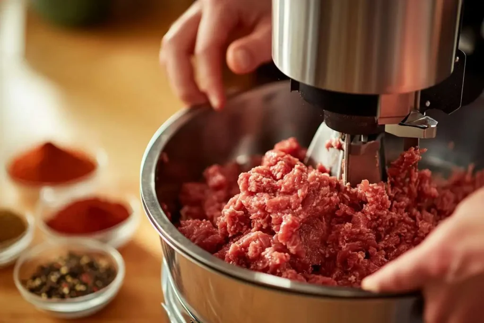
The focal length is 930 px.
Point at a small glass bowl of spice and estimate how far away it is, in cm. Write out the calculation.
Pixel: (69, 277)
Edge pixels: (13, 279), (124, 274)
Apparent size = sqrt((124 - 13)^2 + (279 - 274)^2) = 111 px
Physical size: about 7.6 cm
Distance from the camera = focal length * physical size / apparent size = 930 * 7.6 / 111 = 63.7 cm
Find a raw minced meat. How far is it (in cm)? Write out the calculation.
Pixel: (316, 215)
Edge pixels: (178, 225), (483, 184)
Apparent size = sqrt((483 - 178)^2 + (225 - 184)^2) = 308 px
Physical size: about 17.6 cm
Distance from the camera = focal length * physical size / apparent size = 930 * 17.6 / 308 = 53.1 cm
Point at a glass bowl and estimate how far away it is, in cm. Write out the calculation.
Pixel: (73, 302)
Edge pixels: (13, 274), (123, 280)
Apparent size = sqrt((123 - 13)^2 + (280 - 274)^2) = 110 px
Physical size: about 7.6 cm
Distance from the camera = focal length * physical size / apparent size = 930 * 7.6 / 110 = 64.3 cm
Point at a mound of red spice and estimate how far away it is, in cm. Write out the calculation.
Pixel: (50, 165)
Edge pixels: (7, 168), (96, 163)
Apparent size = sqrt((96 - 7)^2 + (168 - 163)^2) = 89 px
Physical size: about 7.0 cm
Distance from the camera = focal length * physical size / apparent size = 930 * 7.0 / 89 = 73.1 cm
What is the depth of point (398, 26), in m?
0.463
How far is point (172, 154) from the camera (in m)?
0.613
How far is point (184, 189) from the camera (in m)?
0.621
